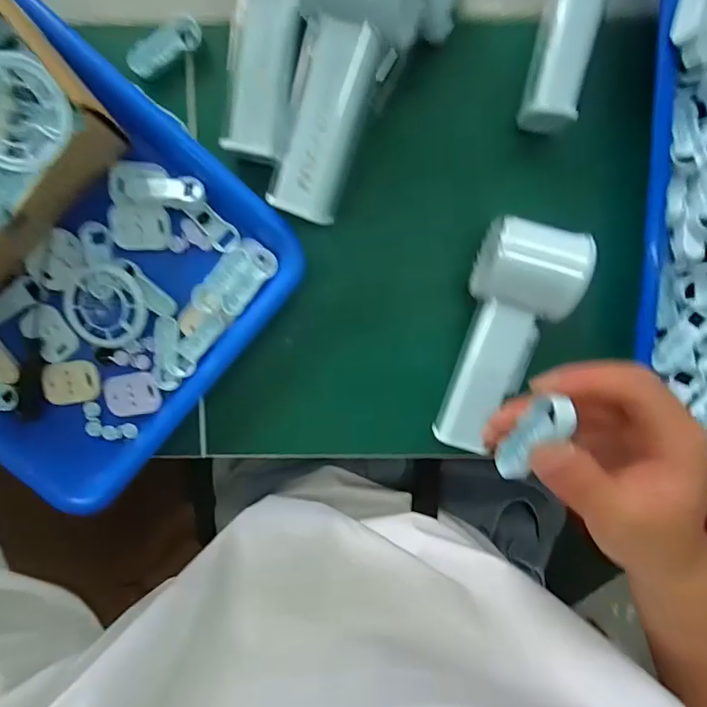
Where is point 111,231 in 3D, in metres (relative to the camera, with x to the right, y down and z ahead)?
(-0.167, -0.082, 0.323)

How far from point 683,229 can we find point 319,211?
230 millimetres

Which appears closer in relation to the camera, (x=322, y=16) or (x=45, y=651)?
(x=45, y=651)

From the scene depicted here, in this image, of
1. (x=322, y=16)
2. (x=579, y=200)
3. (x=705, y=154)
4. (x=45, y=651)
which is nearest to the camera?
(x=45, y=651)

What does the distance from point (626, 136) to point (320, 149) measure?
0.215 meters

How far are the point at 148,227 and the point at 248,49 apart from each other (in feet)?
0.419

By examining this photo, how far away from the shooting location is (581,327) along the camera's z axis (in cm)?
36.9

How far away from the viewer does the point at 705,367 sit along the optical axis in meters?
0.317

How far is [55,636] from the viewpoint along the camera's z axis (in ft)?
0.684

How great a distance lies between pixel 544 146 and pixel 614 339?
15.2 centimetres

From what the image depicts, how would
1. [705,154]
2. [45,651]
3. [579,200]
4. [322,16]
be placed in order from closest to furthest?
1. [45,651]
2. [322,16]
3. [705,154]
4. [579,200]

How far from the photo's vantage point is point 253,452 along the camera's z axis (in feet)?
1.205

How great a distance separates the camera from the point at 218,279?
1.046ft

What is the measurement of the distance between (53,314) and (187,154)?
0.146 m

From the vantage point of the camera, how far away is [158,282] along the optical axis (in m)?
0.335

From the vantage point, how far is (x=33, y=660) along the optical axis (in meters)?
0.196

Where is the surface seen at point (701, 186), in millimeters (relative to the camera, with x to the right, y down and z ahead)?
(217, -103, 305)

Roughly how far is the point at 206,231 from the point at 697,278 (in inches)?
12.98

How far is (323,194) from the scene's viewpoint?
28.6 centimetres

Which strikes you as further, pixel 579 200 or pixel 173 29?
pixel 579 200

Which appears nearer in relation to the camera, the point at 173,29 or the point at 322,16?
the point at 322,16

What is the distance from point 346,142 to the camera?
0.911 feet

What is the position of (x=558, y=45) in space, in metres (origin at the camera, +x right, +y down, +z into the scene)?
(0.120, -0.181, 0.293)
